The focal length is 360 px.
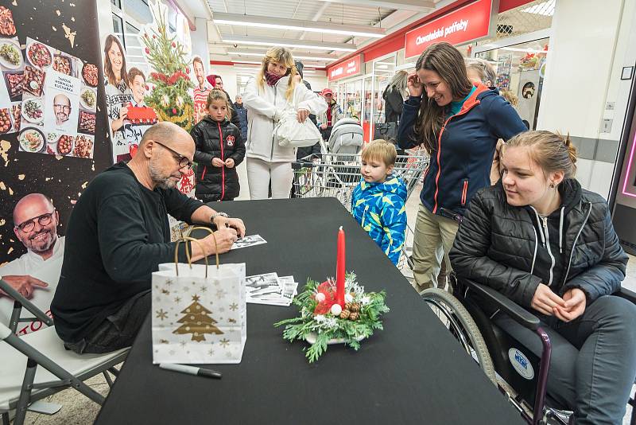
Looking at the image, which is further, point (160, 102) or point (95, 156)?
point (160, 102)

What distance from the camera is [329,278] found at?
4.04 feet

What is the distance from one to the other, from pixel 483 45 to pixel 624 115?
2.89 m

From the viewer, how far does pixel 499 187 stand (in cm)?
149

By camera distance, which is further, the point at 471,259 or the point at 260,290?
the point at 471,259

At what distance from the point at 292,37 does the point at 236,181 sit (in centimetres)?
1027

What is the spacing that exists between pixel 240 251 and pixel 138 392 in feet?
2.57

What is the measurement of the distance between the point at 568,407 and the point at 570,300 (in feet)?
1.15

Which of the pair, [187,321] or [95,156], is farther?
[95,156]

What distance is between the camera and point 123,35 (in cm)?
295

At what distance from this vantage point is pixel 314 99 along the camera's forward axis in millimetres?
3275

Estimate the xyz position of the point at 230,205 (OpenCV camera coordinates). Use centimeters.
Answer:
(-55, -4, 225)

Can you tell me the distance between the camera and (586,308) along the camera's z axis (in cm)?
131

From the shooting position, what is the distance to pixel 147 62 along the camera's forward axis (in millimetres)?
3480

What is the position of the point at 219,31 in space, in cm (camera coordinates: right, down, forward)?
(-304, -560, 1112)

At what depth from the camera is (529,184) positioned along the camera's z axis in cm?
134

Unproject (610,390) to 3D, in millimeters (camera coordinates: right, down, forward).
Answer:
(902, 547, 1105)

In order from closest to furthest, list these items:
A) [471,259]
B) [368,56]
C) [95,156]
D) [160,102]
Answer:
[471,259]
[95,156]
[160,102]
[368,56]

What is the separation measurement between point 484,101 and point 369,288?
1.19 meters

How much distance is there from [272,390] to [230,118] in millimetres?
3354

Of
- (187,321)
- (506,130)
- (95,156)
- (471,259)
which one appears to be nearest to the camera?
(187,321)

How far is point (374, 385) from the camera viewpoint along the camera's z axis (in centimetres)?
78

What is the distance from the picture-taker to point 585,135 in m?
4.07
